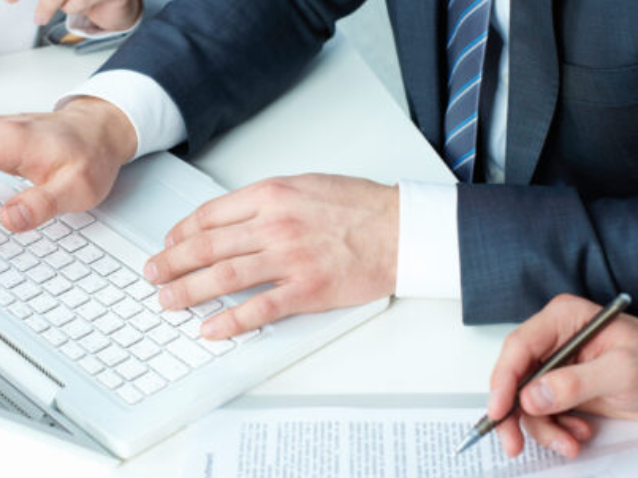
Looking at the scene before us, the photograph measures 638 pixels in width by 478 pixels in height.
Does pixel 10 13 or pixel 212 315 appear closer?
pixel 212 315

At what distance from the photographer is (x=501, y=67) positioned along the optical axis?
111cm

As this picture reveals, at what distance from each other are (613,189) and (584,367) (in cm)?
40

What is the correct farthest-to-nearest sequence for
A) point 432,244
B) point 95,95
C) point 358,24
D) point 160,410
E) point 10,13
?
1. point 358,24
2. point 10,13
3. point 95,95
4. point 432,244
5. point 160,410

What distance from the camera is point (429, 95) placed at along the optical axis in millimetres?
1177

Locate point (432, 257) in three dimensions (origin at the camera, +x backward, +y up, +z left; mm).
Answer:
(-852, -15, -94)

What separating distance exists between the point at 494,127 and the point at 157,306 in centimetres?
49

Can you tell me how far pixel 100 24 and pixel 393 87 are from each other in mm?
1470

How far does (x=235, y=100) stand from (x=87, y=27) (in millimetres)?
277

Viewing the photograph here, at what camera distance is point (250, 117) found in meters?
1.10

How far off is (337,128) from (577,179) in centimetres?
25

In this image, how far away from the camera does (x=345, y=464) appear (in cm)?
69

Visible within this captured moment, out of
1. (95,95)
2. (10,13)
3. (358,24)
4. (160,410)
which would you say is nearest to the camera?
(160,410)

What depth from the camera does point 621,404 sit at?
0.74 m

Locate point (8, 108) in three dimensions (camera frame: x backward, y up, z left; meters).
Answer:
(-1.08, 0.14, 0.34)

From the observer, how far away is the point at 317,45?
1.18m

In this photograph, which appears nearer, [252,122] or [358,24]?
[252,122]

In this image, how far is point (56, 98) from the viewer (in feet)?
3.62

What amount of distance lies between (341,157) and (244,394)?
0.34m

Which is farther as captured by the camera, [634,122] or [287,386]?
[634,122]

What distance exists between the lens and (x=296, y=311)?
0.81 metres

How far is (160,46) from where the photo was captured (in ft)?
3.53

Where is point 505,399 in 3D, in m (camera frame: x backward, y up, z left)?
(-0.70, -0.11, -0.13)
